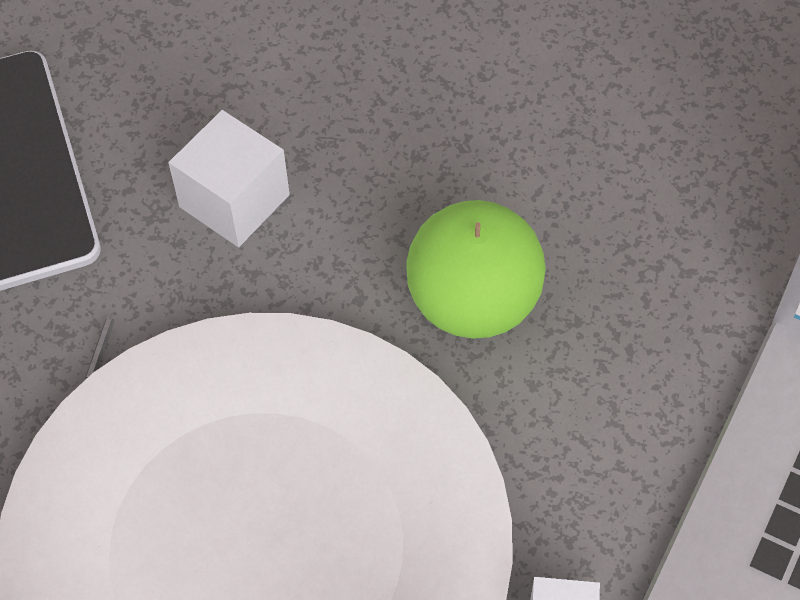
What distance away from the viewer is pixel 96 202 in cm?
87.6

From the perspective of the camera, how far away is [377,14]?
3.079 ft

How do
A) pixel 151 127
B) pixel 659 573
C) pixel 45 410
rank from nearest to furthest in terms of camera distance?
pixel 659 573
pixel 45 410
pixel 151 127

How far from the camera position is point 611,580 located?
0.764 m

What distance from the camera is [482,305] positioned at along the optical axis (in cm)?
78.4

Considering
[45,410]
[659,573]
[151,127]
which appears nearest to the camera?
[659,573]

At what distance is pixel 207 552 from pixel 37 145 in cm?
26.0

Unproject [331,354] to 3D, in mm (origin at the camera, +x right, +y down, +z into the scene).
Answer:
(-35, 28, 813)

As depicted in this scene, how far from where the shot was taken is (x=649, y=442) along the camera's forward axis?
2.624 ft

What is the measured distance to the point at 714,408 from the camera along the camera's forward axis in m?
0.809

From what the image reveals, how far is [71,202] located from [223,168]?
0.093 m

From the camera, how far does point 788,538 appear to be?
0.760 meters

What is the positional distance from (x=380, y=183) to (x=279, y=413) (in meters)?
0.150

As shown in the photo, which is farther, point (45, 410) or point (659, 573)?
point (45, 410)

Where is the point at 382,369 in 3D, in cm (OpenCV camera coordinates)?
(-0.9, 3.5, 80.8)

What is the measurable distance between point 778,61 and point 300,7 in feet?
0.914

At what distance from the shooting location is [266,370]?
811 mm

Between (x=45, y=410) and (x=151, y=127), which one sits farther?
(x=151, y=127)

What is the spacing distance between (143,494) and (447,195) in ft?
0.764

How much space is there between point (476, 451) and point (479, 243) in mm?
102

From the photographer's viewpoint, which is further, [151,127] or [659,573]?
[151,127]

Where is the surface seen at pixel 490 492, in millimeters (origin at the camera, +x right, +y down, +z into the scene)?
(44, 93, 773)

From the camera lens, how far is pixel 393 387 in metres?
0.803
